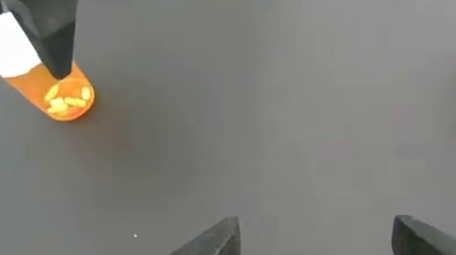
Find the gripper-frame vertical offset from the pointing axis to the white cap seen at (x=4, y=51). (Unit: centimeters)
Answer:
For the arm to point straight at the white cap seen at (x=4, y=51), its up/down shift in the tool frame is 4.2cm up.
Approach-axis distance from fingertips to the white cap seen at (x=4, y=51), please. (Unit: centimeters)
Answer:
Along the gripper's pointing direction, the white cap seen at (x=4, y=51) lies ahead of the fingertips by 13.5cm.
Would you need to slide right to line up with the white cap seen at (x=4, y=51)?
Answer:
No
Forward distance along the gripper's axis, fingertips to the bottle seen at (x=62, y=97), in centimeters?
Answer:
The remaining forward travel before the fingers are even with the bottle seen at (x=62, y=97) is 16.1cm.
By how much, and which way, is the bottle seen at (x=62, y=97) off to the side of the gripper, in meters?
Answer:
Taken left-right from the claw, the bottle seen at (x=62, y=97) is located 0.162m left.
